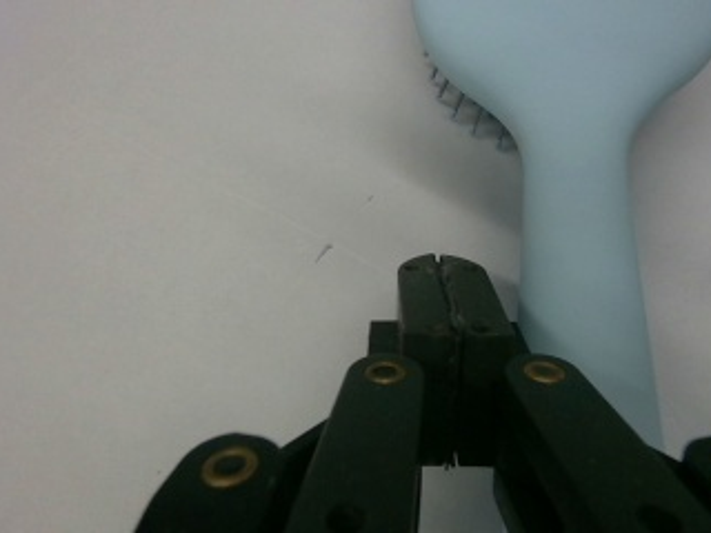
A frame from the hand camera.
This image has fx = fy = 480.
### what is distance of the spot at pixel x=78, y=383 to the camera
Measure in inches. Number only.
5.1

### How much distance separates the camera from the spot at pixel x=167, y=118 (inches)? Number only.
6.1

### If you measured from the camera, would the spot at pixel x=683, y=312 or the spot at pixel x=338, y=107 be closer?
spot at pixel x=683, y=312

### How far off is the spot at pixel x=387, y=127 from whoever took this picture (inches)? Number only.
5.4

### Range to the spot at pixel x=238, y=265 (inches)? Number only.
5.2

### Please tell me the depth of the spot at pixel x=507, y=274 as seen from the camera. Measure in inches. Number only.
4.6

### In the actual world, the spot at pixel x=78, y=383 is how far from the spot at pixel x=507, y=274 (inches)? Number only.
4.4

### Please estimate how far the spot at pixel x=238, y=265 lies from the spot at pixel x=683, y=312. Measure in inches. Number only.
4.4

